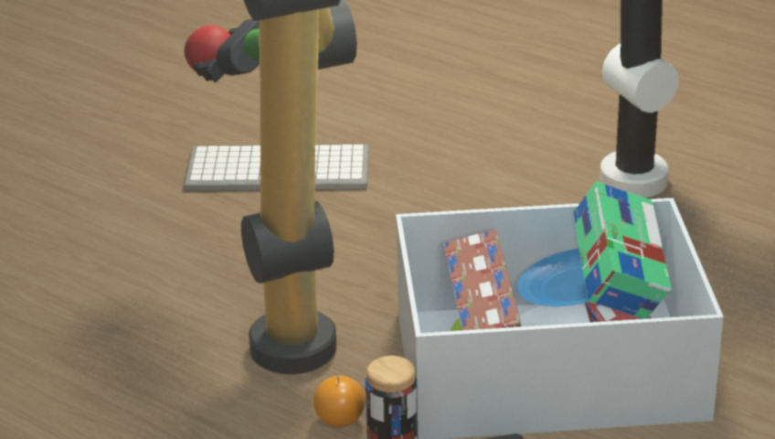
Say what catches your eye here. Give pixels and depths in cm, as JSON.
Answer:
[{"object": "keyboard", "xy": [245, 167], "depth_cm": 297.2}, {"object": "box", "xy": [482, 283], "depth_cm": 242.7}]

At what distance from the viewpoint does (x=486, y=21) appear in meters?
3.471

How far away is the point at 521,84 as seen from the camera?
10.641ft

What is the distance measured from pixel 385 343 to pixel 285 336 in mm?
155

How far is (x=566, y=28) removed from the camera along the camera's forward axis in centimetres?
343.7

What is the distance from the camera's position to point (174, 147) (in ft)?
10.069

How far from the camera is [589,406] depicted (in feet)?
7.784

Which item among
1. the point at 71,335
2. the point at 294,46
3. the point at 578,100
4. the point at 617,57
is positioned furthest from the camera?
the point at 578,100

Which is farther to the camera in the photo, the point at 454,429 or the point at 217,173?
the point at 217,173

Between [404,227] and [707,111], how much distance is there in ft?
2.719

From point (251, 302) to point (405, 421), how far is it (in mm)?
438

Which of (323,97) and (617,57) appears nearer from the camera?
(617,57)

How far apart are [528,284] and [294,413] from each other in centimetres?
37.8

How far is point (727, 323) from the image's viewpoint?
2.594 m

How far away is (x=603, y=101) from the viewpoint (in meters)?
3.184

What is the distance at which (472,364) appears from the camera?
2320 mm

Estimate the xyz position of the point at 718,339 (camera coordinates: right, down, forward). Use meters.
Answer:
(0.433, 0.157, 2.332)

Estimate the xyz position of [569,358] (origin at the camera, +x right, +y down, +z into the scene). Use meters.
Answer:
(0.238, 0.182, 2.329)
